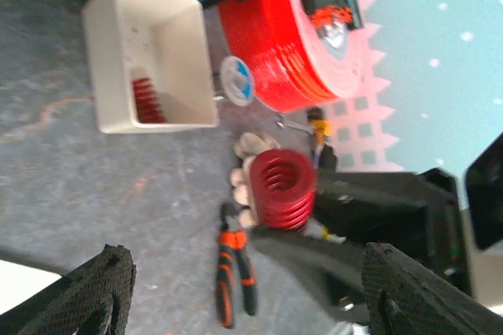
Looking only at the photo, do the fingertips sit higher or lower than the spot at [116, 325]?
Higher.

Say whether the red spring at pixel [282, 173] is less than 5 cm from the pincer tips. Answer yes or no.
No.

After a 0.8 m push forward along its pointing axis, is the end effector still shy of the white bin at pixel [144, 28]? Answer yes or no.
No.

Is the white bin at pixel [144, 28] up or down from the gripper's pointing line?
Up.

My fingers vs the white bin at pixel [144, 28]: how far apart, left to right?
0.131 m to the left.

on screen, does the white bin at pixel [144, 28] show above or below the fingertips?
Above.

